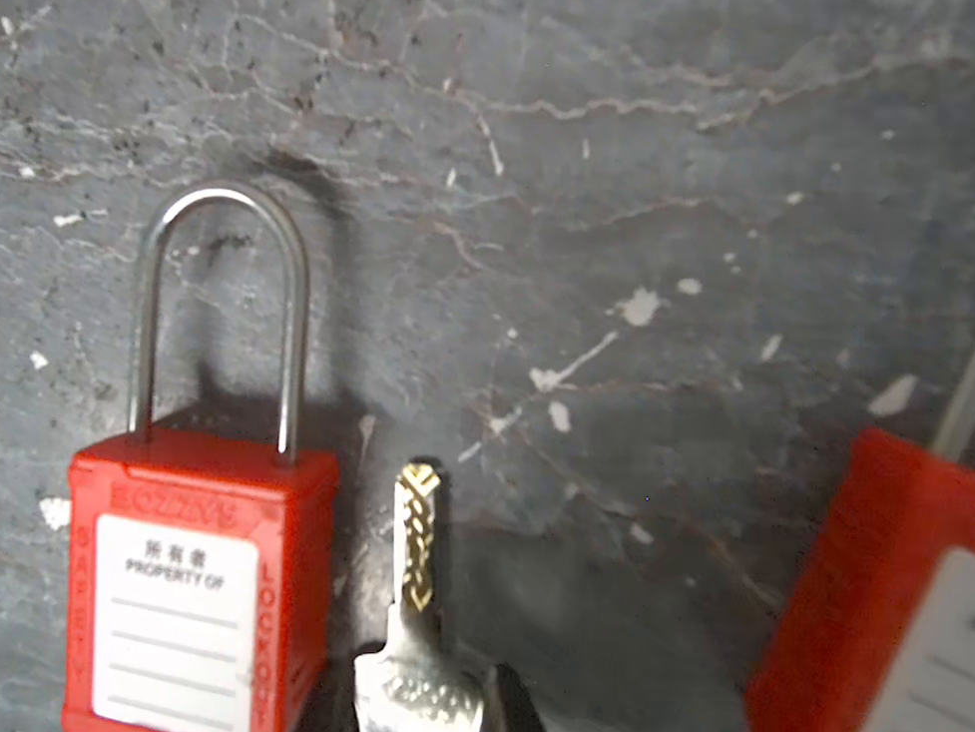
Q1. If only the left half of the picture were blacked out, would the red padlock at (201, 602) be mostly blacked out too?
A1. yes

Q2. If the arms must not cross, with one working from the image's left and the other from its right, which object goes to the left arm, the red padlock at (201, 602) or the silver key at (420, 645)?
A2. the red padlock

